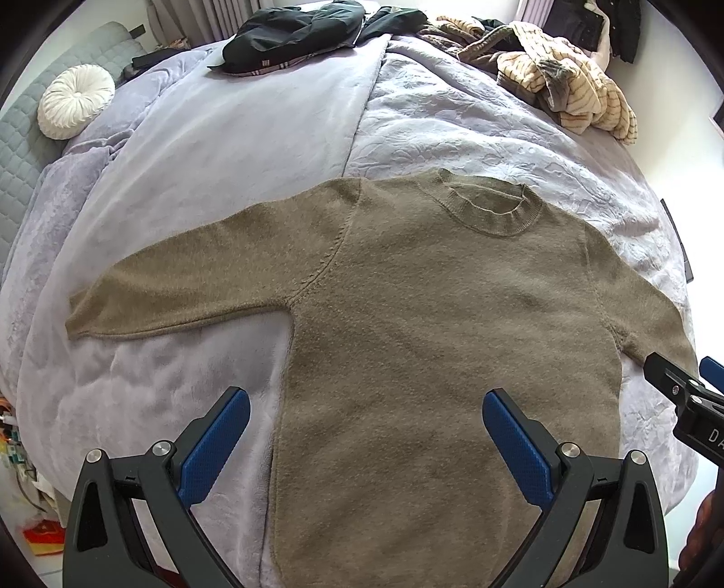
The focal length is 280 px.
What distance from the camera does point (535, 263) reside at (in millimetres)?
314

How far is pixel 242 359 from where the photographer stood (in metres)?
0.278

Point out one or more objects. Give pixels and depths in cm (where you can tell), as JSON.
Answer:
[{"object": "lavender bedspread", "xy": [452, 131], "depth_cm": 38.5}, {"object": "olive-brown knit sweater", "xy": [429, 317], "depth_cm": 29.1}, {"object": "white round cushion", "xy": [75, 106]}, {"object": "dark garment", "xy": [294, 31]}]

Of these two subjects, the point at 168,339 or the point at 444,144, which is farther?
the point at 444,144

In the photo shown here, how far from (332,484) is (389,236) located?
0.898 feet

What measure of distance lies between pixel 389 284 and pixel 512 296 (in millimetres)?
148

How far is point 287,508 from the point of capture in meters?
0.219

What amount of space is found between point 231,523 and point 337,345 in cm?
24.4

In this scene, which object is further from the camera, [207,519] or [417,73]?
[417,73]

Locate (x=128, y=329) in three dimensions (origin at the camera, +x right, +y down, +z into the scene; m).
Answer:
(-0.311, 0.028, 0.274)

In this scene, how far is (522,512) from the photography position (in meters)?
0.203

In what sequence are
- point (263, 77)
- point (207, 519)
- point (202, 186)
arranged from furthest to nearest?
point (263, 77), point (202, 186), point (207, 519)

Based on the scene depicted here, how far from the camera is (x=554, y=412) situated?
0.817ft

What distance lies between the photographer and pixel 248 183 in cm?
34.5

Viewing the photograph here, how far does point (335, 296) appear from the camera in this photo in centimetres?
29.7

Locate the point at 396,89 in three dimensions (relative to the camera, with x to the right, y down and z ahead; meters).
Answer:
(0.068, -0.442, 0.435)

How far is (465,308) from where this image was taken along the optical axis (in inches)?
11.57

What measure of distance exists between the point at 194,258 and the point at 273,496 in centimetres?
29.7
